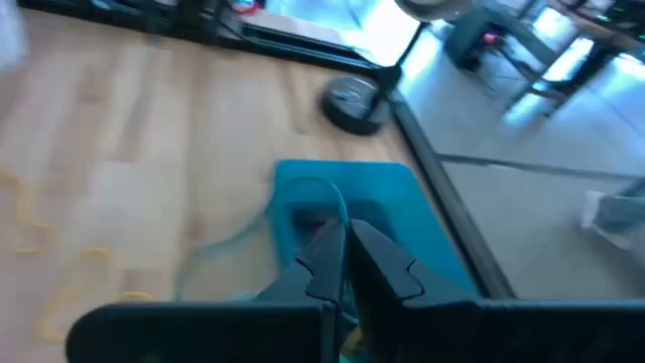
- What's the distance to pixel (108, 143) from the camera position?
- Approximately 1.2 feet.
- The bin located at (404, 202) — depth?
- Its depth is about 1.4 feet.
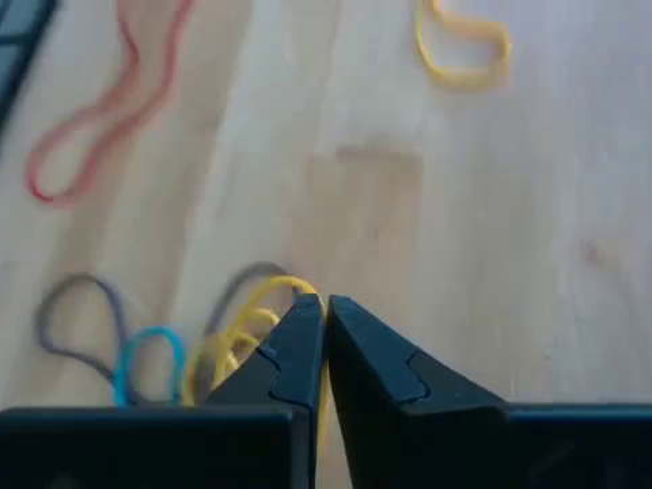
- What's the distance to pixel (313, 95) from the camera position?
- Approximately 0.6 feet.
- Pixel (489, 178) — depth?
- Its depth is about 0.5 feet.
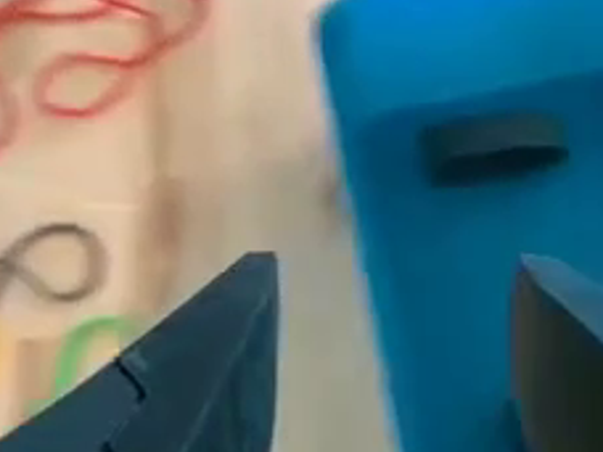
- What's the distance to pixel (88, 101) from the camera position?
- Approximately 1.3 feet.
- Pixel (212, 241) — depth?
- Its depth is about 1.2 feet.
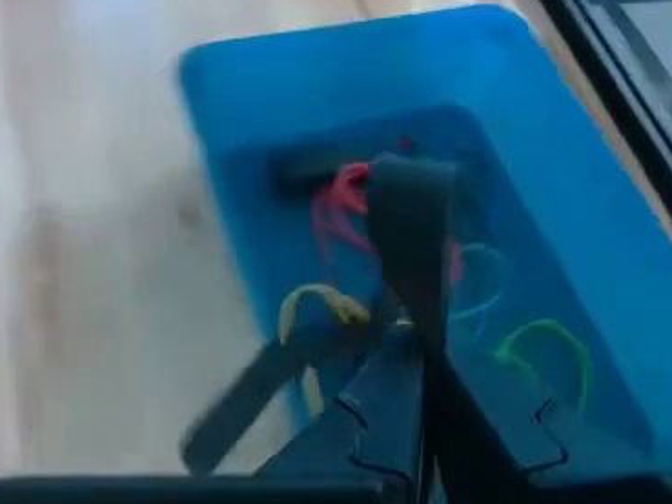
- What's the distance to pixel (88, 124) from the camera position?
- Approximately 1.1 feet.
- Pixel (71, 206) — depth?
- Its depth is about 1.0 feet.
